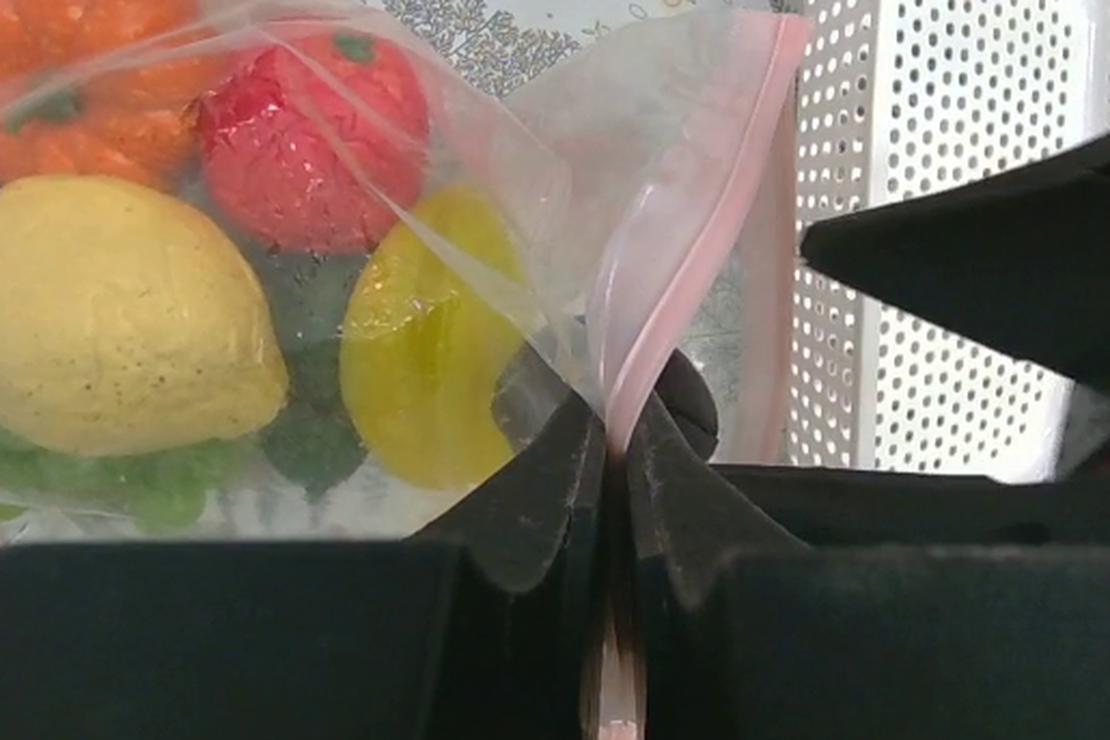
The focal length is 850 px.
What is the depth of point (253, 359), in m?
0.234
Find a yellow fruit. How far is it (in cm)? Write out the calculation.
Position in the image: (111, 322)
Edges: (118, 182), (118, 454)
Size in pixels = 454 − 182 = 272 px
True size ≈ 7.4 cm
Distance = focal length × true size ÷ size in pixels = 850 × 7.4 ÷ 272 = 23.1 cm
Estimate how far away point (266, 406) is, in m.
0.242
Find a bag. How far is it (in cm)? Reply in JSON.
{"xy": [268, 266], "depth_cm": 24.9}
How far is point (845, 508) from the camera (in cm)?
14.2
